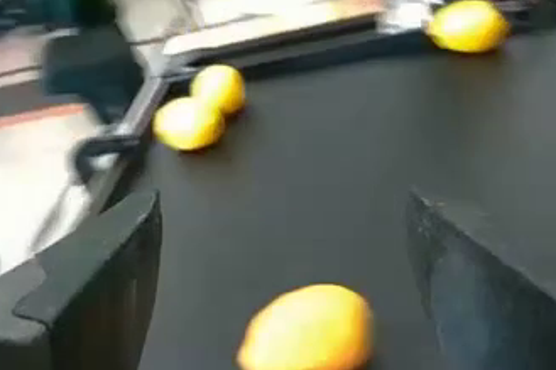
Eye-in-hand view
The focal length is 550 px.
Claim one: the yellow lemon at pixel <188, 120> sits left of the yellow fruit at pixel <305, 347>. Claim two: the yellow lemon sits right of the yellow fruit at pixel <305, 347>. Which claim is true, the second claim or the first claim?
The first claim
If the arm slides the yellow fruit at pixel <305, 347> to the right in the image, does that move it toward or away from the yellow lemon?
Away from
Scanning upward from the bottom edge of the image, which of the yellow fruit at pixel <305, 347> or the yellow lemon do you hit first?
The yellow fruit
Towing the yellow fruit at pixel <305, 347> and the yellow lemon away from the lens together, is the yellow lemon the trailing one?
No
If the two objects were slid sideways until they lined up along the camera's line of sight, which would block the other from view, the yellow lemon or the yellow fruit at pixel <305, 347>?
The yellow fruit
